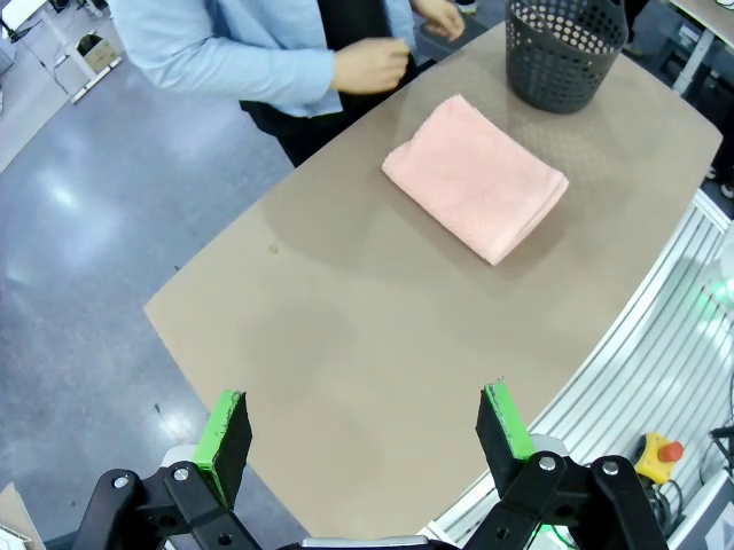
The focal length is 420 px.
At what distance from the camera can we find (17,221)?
2001 millimetres

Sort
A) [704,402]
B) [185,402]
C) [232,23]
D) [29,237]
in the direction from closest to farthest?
[232,23] < [704,402] < [185,402] < [29,237]

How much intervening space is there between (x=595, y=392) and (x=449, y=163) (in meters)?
0.508

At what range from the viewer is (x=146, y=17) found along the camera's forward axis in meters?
0.437

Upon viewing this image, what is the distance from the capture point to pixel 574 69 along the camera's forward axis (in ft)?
1.949

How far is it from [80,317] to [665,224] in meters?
2.248

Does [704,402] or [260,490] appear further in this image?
[260,490]

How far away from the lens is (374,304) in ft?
2.121

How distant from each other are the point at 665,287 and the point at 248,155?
1774mm

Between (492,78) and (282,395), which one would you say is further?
(492,78)

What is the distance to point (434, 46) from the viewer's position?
148.4 centimetres

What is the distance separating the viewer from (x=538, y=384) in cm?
57.5

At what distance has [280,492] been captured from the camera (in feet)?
1.847

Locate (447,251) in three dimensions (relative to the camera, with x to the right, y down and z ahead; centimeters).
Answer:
(13.3, -4.9, 66.2)

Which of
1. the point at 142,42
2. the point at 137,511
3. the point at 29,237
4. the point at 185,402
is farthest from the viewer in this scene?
the point at 29,237

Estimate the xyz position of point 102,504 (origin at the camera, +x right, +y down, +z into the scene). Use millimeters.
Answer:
(-67, 57, 79)

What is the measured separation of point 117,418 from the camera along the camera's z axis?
59.79 inches

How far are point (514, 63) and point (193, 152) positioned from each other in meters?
1.720

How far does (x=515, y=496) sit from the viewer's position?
0.085 metres

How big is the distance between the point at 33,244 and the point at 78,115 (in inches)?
39.04

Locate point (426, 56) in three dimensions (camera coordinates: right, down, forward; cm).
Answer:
(25.4, -94.4, 156.0)

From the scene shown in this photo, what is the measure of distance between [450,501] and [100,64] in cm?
326.9

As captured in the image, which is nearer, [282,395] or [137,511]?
[137,511]
